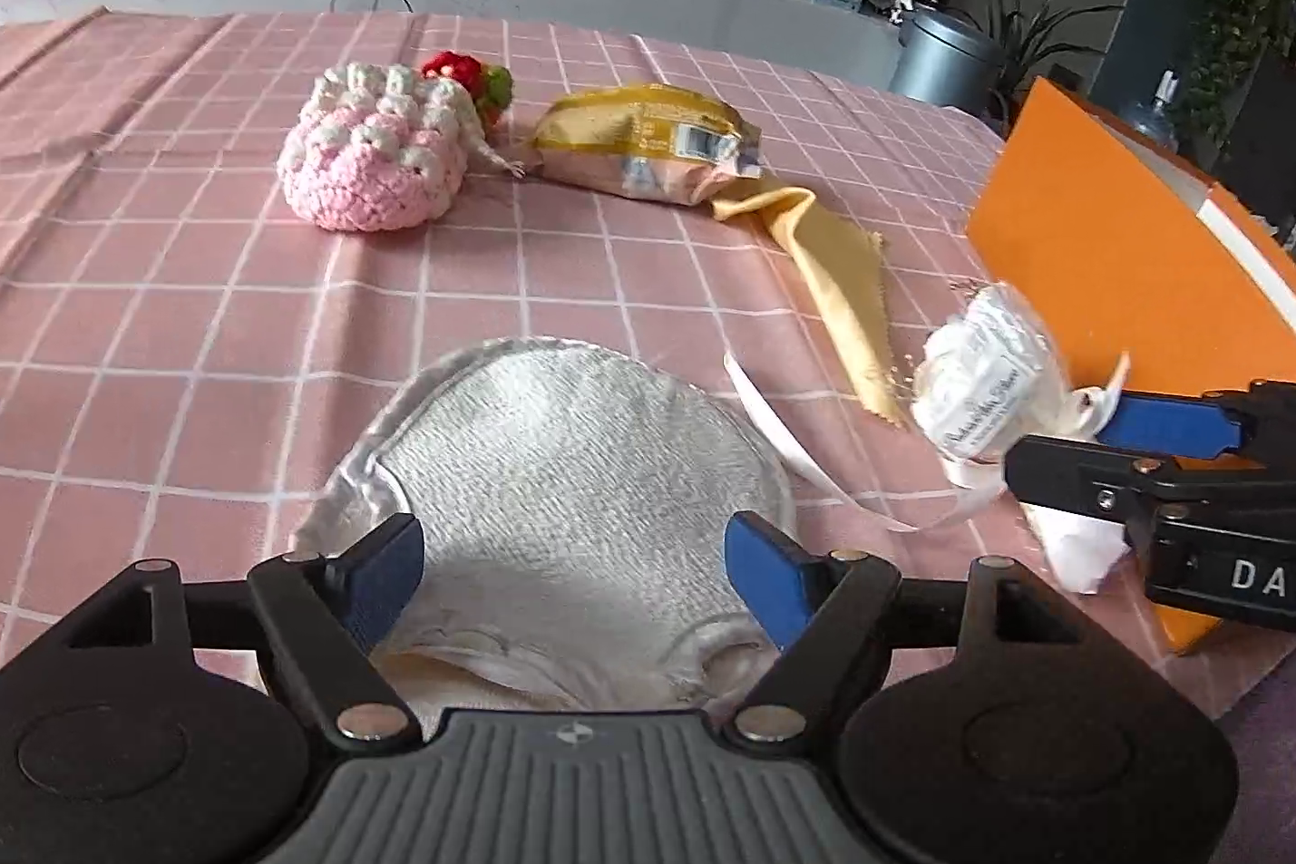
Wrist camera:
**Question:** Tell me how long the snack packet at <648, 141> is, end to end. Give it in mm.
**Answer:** It's 108 millimeters long.

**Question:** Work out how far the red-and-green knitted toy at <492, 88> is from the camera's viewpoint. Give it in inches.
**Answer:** Looks like 12.2 inches.

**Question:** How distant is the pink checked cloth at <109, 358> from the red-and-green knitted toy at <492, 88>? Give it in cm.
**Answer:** The distance is about 21.3 centimeters.

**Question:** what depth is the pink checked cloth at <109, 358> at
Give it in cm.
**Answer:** 19.8 centimeters, roughly.

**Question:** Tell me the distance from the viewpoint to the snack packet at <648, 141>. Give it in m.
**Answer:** It's about 0.304 meters away.

